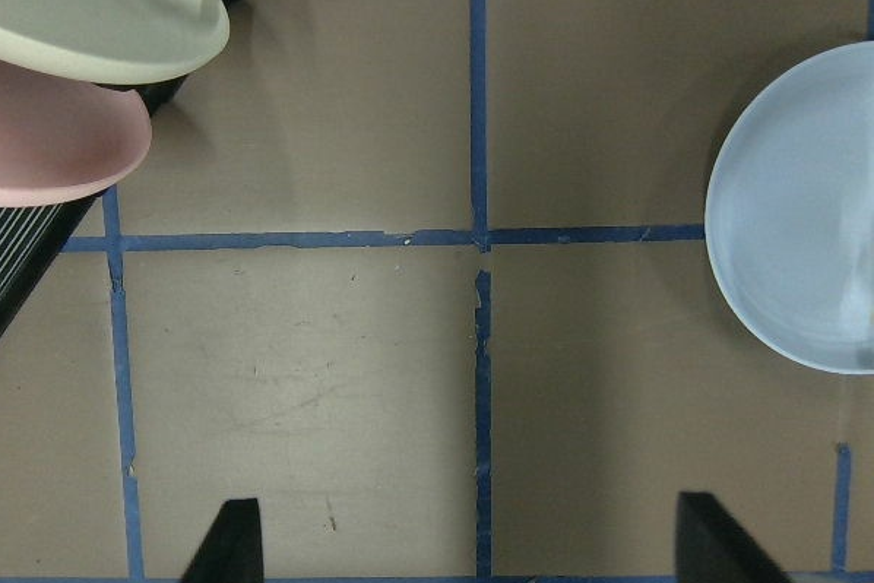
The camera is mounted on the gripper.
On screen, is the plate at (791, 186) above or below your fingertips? above
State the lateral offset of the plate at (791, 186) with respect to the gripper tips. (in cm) right by 22.8
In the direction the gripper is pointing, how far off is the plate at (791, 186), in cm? 28.3
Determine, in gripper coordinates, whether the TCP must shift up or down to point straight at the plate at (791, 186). up
